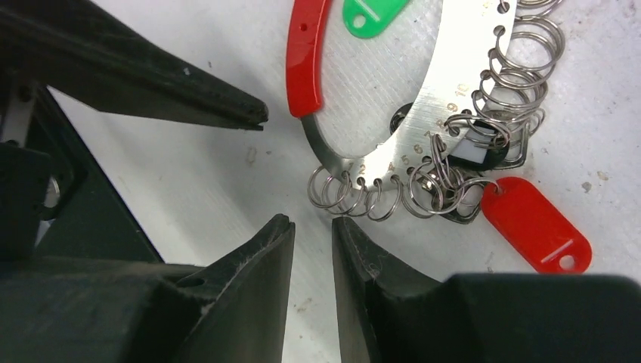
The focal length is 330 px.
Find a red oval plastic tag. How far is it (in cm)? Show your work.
Position in the image: (519, 211)
Opposite edges: (516, 248), (555, 208)
Span in pixels = √((555 - 516)² + (248 - 208)²) = 56 px
True span ≈ 2.2 cm
Distance from the camera = focal length · true span / span in pixels = 330 · 2.2 / 56 = 13.0 cm
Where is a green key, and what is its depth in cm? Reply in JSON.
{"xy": [370, 19], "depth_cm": 14.3}
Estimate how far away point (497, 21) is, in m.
0.13
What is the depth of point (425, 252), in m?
0.16
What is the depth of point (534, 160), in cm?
13.1
